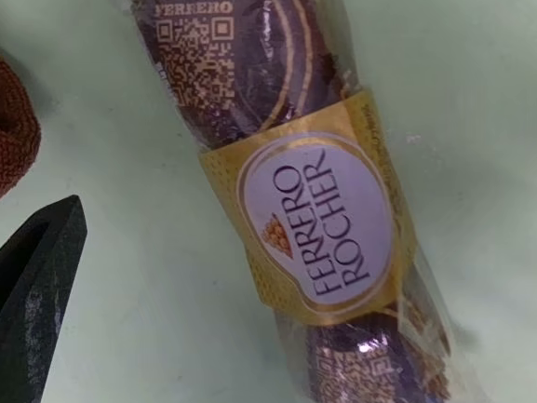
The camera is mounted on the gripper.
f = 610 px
More than 0.013 meters wide: is that true of the pale oval label? Return a boolean. true
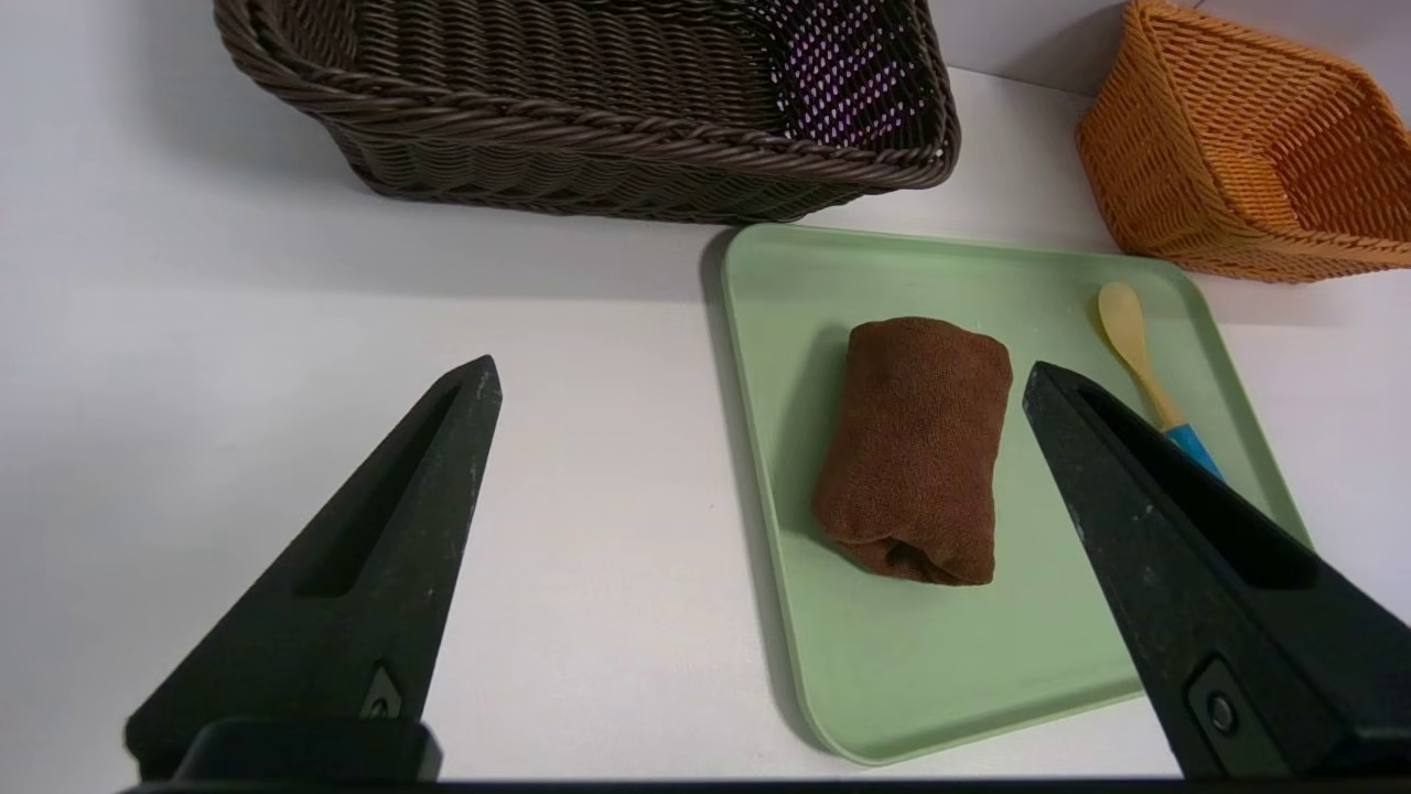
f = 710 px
More than 0.1 meters wide: is that true of the dark brown terry towel? Return a boolean. false
